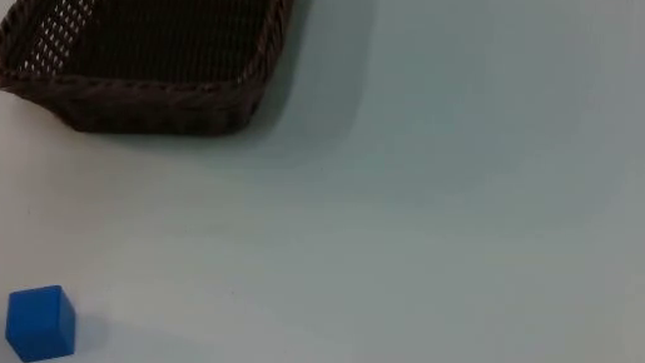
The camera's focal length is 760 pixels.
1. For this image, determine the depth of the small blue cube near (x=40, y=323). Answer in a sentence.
It's 42.0 cm away.
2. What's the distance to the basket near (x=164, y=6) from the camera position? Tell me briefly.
63.3 cm.
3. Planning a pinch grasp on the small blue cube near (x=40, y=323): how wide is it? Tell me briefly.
Just about 3.8 cm.
